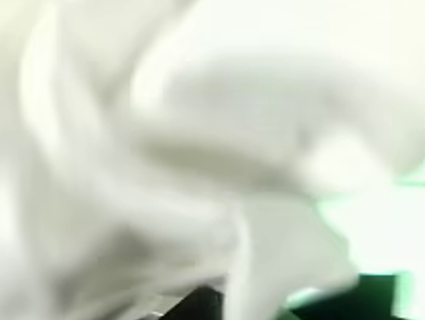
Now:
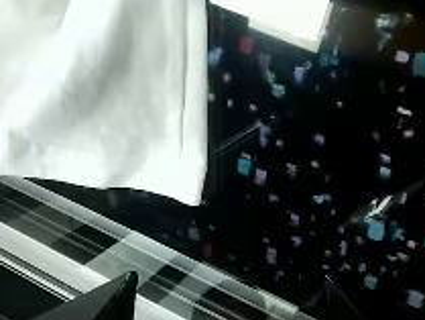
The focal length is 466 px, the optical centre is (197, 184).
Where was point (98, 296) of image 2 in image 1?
on the gripper
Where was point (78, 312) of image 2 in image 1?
on the gripper
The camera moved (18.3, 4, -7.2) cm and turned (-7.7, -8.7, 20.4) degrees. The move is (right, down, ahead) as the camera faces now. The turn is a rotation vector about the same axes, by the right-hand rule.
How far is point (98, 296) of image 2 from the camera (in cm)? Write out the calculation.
Same point in image 1: it moves with the camera, so can't triangulate
Estimated depth ~ 13.7 cm
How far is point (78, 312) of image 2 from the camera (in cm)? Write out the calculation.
Same point in image 1: it moves with the camera, so can't triangulate
Estimated depth ~ 12.3 cm
